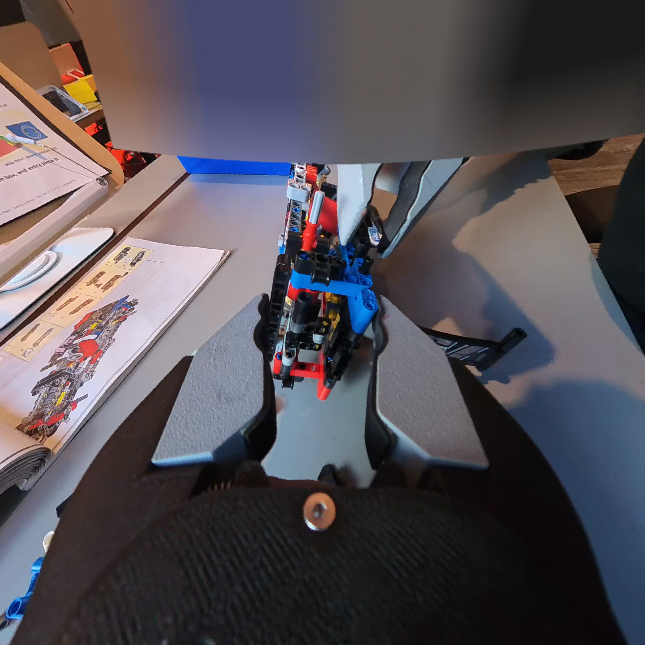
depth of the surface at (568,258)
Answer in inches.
Approximately 8.9 inches.
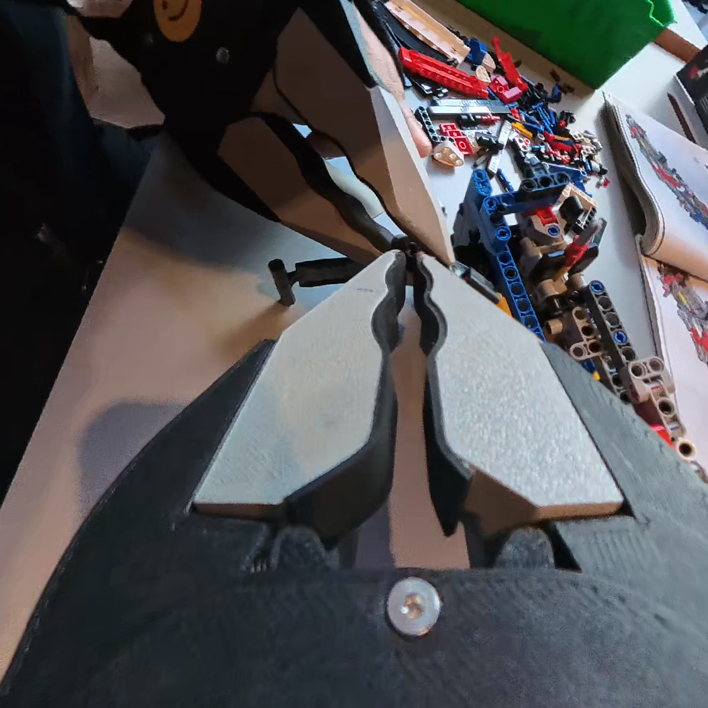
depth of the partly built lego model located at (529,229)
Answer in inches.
Approximately 7.7 inches.
